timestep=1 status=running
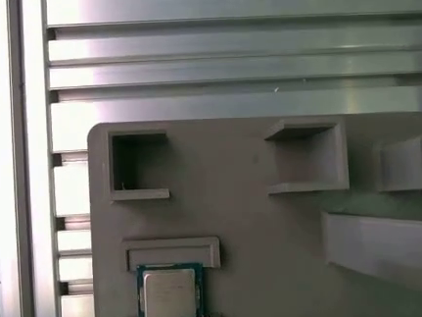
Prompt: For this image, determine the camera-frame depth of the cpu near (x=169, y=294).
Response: 21.4 cm

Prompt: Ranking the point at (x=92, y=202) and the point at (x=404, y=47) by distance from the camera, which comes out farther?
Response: the point at (x=404, y=47)

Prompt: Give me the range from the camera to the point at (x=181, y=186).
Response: 23.5 cm

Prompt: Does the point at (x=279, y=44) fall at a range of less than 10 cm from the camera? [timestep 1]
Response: no

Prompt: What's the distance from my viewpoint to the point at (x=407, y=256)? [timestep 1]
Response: 16.7 cm

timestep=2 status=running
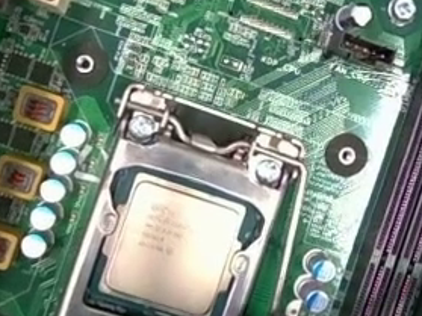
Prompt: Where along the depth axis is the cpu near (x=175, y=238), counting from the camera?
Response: 15.7 cm

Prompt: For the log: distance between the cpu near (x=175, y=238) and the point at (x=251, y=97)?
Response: 4.3 cm

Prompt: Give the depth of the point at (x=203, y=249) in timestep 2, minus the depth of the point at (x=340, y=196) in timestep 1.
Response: -9.0 cm

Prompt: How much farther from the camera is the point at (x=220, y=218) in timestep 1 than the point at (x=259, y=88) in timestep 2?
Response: 7.3 cm

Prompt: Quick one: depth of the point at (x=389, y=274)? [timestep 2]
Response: 16.4 cm

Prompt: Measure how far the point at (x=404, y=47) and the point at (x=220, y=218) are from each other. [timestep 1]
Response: 16.5 cm

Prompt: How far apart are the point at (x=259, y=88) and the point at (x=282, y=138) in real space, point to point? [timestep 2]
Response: 1.5 cm

